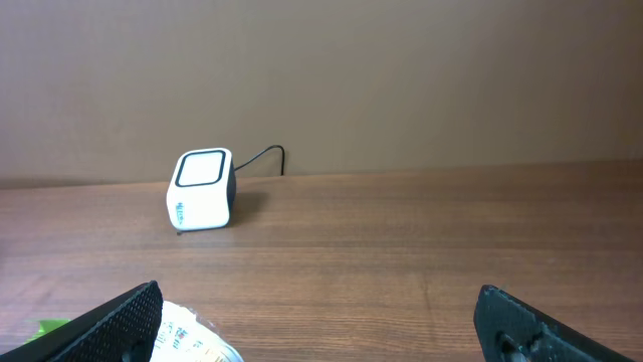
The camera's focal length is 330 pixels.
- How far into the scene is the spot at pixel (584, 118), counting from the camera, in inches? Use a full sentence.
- Relative to the camera, the spot at pixel (584, 118) sits at a depth of 21.6 inches.
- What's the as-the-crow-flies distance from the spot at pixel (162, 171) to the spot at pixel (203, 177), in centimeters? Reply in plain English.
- Straight-line distance, the spot at pixel (162, 171) to the spot at pixel (203, 177): 22.7 centimeters.
